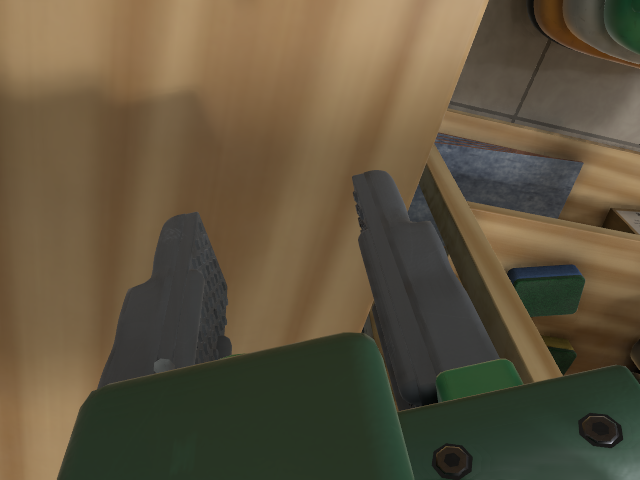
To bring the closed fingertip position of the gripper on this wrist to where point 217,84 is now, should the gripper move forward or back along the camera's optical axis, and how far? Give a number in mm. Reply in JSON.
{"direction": "forward", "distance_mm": 80}

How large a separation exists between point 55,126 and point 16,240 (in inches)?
2.72

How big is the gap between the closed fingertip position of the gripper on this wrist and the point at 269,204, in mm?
117

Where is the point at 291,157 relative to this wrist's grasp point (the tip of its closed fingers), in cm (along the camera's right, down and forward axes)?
(-0.4, -3.7, 10.1)

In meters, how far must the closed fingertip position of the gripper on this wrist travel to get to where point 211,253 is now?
0.022

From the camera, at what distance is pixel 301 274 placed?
0.298 metres

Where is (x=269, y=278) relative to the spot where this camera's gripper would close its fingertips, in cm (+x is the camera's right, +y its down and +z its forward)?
(-1.8, 2.3, 14.0)

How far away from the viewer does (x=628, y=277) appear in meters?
0.772

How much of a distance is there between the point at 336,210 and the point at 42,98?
0.142 meters

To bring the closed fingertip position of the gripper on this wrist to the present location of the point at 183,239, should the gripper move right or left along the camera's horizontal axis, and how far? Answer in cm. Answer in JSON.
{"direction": "left", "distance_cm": 2.5}

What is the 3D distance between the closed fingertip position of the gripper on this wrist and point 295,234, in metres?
0.126

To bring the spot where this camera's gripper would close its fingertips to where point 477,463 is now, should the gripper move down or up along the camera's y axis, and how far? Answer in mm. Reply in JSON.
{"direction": "down", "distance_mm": 28}

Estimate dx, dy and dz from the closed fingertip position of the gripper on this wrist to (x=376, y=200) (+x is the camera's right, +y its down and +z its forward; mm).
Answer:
(23, -8, -23)

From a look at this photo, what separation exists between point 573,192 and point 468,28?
1.014 metres

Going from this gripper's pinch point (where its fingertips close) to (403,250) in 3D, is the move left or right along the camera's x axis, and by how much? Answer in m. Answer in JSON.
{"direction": "right", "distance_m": 0.027}

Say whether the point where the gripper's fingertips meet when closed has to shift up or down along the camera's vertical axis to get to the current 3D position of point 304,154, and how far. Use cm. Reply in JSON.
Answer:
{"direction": "up", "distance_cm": 3.8}

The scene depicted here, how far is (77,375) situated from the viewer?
331mm

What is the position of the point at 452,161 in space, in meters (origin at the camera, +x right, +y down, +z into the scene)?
(0.251, -0.149, 1.045)

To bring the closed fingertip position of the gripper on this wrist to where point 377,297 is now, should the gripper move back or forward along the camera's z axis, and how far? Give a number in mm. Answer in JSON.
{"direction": "back", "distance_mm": 49}

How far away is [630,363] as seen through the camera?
871 mm
